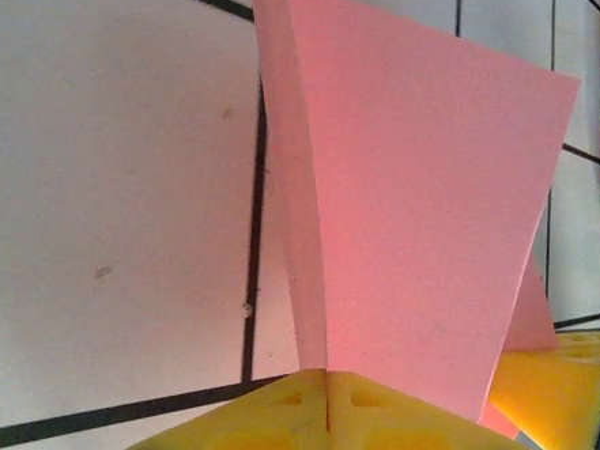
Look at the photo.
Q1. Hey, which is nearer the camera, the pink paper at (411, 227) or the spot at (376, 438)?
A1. the spot at (376, 438)

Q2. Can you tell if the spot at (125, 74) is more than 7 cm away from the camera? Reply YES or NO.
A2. YES

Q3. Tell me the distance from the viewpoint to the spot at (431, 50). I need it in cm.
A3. 12.2 cm

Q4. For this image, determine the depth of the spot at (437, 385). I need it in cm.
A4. 13.5 cm

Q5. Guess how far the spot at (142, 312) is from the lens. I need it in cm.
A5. 12.4 cm

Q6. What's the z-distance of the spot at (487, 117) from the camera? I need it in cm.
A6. 12.9 cm

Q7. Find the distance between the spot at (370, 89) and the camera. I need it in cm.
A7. 11.6 cm

